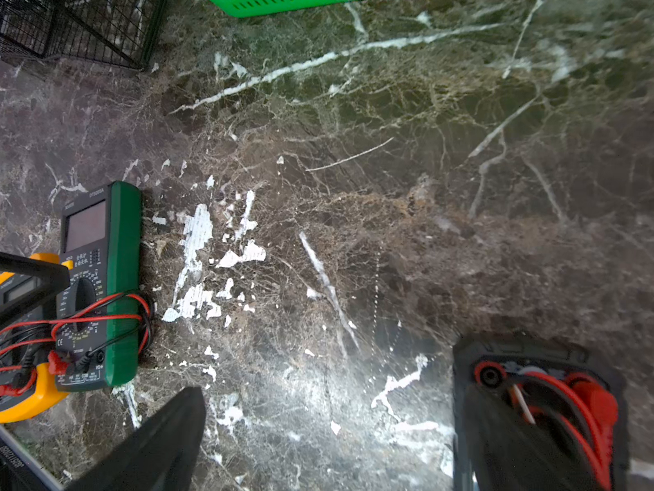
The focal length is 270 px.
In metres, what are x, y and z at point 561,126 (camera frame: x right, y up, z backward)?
(0.129, 0.061, -0.149)

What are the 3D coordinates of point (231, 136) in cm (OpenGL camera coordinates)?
(-8.2, 8.7, -23.9)

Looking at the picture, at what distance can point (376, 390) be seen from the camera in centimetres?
17.5

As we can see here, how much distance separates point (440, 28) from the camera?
0.178 meters

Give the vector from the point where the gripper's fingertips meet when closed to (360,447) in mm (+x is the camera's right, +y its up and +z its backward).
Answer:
(20, -70, -80)

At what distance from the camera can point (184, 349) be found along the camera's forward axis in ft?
0.784

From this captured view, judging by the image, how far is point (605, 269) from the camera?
0.137 m

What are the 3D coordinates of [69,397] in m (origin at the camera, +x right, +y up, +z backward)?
(-0.272, -0.150, -0.294)

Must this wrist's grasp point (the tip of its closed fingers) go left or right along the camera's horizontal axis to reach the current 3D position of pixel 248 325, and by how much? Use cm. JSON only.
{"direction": "left", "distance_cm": 6.3}

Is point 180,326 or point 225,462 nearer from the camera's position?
point 225,462

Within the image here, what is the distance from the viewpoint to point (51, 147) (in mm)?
352

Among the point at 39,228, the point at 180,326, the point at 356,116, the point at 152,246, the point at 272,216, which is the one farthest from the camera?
the point at 39,228

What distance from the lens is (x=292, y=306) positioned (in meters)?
0.202

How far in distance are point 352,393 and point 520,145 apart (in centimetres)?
17.4

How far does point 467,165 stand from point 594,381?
4.50 inches

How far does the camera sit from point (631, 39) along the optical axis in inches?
5.53

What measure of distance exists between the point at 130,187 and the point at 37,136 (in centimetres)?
23.4

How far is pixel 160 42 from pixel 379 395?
0.368 m

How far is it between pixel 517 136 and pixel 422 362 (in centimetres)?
13.5

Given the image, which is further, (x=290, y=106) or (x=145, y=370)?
(x=145, y=370)

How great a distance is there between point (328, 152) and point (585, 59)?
0.501 feet

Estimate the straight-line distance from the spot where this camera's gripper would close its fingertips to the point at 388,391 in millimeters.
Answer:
92

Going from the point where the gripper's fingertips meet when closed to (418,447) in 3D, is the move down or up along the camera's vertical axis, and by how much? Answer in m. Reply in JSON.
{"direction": "down", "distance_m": 0.061}

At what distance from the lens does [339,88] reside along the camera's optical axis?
203 millimetres

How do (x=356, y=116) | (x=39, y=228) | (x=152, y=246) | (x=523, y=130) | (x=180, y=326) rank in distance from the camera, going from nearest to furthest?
1. (x=523, y=130)
2. (x=356, y=116)
3. (x=180, y=326)
4. (x=152, y=246)
5. (x=39, y=228)

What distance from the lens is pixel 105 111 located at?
0.314 metres

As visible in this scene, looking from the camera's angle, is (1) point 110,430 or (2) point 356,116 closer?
(2) point 356,116
